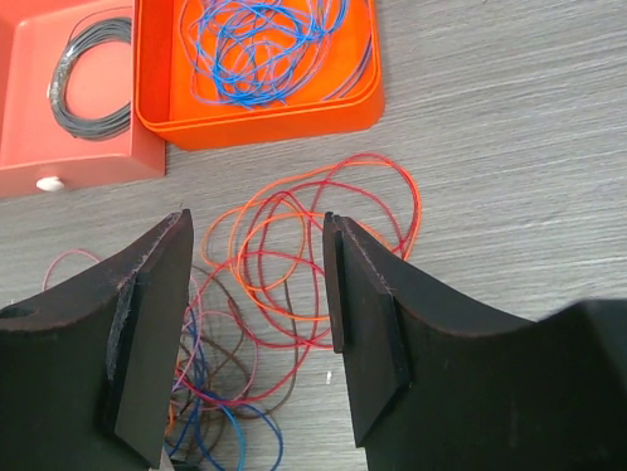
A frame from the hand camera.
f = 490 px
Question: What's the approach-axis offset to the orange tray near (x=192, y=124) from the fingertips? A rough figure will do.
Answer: I'd say 17 cm.

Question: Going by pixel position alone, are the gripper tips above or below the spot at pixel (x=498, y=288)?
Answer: In the picture, the gripper tips are above the spot at pixel (x=498, y=288).

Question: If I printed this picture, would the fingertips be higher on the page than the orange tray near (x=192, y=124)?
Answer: No.

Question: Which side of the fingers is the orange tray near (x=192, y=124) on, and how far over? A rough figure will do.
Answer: Looks like 5 cm left.

